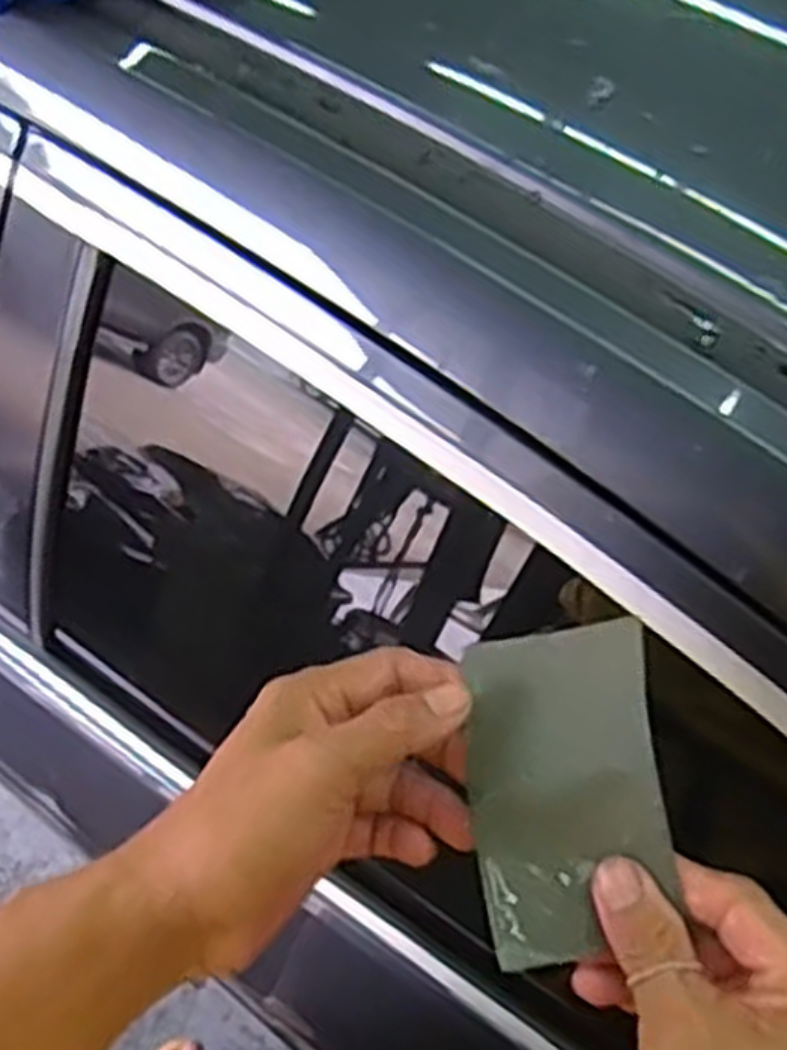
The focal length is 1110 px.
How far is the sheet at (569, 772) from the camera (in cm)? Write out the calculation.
Opposite edges: (540, 633), (589, 960)
Physical size ≈ 11.7 cm
Size in the image = √((589 - 540)² + (960 - 633)²) = 331 px
Depth = focal length × physical size / size in the image = 1110 × 11.7 / 331 = 39.2 cm
